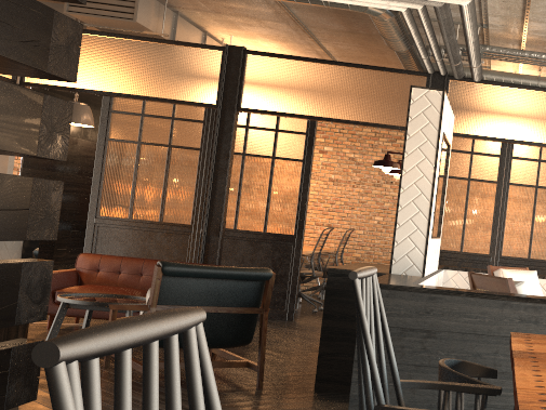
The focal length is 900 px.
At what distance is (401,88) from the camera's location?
9.32m

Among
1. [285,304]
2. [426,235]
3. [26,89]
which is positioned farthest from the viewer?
[285,304]

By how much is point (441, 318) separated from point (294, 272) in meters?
5.57

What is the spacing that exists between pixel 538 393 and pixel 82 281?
7.43 metres

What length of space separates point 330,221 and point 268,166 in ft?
12.3

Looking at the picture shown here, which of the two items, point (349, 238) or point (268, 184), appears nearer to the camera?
point (268, 184)

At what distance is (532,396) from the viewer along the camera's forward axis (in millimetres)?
1990

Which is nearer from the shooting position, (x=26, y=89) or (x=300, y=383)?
(x=26, y=89)

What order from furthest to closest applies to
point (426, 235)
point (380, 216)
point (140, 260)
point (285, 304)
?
point (380, 216), point (285, 304), point (140, 260), point (426, 235)

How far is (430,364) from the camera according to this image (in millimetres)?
5019

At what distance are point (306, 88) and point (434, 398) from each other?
5077 millimetres

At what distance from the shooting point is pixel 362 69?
30.9 feet

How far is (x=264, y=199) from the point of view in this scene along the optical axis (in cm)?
1067

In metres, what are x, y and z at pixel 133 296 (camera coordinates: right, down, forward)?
(-1.04, 0.75, 8.28)

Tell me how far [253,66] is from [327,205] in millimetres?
4924

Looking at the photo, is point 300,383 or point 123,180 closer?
point 300,383

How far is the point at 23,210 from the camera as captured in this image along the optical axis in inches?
187

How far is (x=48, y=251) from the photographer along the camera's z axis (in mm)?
16311

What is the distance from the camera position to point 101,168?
36.3ft

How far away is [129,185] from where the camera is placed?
36.1ft

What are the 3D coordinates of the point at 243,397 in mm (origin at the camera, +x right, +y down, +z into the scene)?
(-160, 1190, 6030)

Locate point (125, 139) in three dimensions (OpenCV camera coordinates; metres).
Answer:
(-1.45, -0.70, 11.03)

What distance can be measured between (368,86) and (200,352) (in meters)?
8.42
